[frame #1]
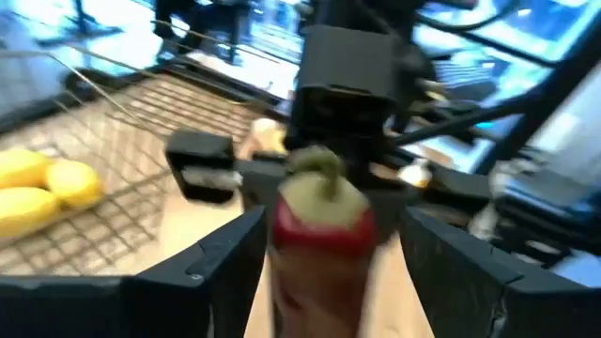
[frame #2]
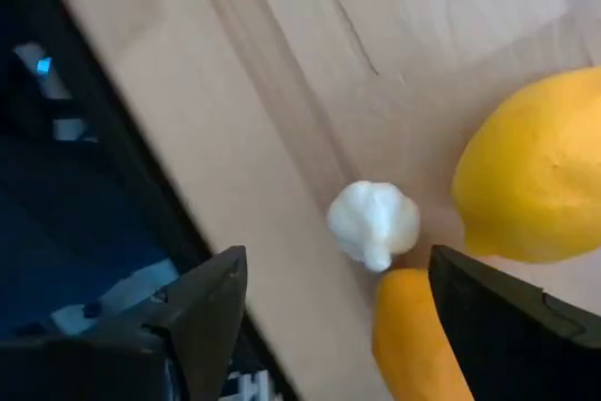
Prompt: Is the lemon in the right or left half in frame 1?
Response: Left.

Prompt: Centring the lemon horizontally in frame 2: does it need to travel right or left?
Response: Left.

